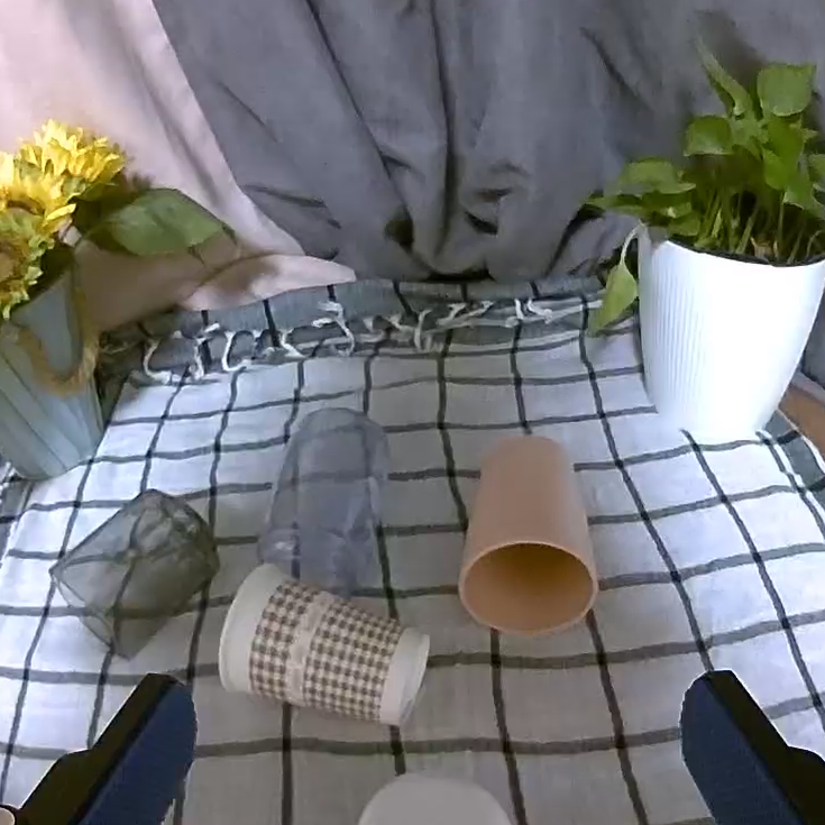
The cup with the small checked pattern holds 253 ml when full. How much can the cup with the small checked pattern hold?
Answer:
253 ml
How far do you reckon the checked cloth @ (607, 733) is from the tan cup @ (529, 540)? Reply in plain English.
Answer:
Close to 11.0 centimeters.
How long is the tan cup @ (529, 540), measured along its longest visible side? Reply in plain English.
Answer:
Looks like 12.1 centimeters.
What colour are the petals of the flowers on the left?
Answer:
The petals are yellow.
What's the length of the vector from the smoky grey tumbler @ (136, 565) to the checked paper cup @ (321, 649)? Reply in plain English.
Answer:
Around 15.1 centimeters.
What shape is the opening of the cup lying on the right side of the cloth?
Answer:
The opening is round.
Can you estimate how wide the tan cup @ (529, 540) actually is? Reply in plain English.
Answer:
Approximately 6.6 centimeters.
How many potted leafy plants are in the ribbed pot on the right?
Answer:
There is one leafy plant in that pot.
